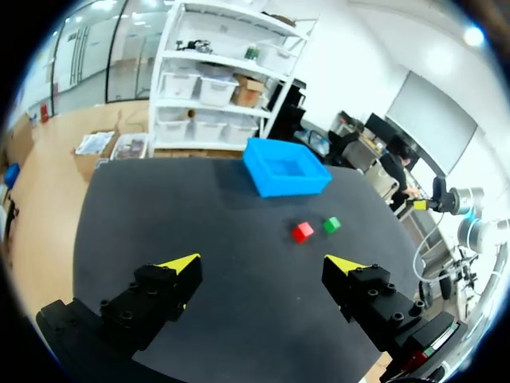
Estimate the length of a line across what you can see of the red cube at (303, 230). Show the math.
True size ≈ 4.6 cm
Edge pixels: (294, 239), (309, 225)
Apparent size = √((309 − 294)² + (239 − 225)²) = 21 px
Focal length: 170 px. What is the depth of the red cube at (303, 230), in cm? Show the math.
Depth = focal length × true size / apparent size = 170 × 4.6 / 21 = 37.2 cm
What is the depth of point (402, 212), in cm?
187.8
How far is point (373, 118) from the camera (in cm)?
239.8
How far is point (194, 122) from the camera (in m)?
1.301
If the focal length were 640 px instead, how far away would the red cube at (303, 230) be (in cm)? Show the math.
Depth = focal length × true size / apparent size = 640 × 4.6 / 21 = 140.2 cm
